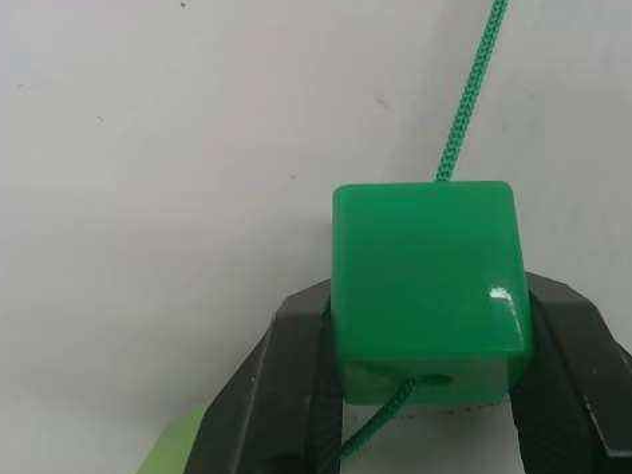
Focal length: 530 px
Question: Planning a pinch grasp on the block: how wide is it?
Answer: Best guess: 2.8 cm.

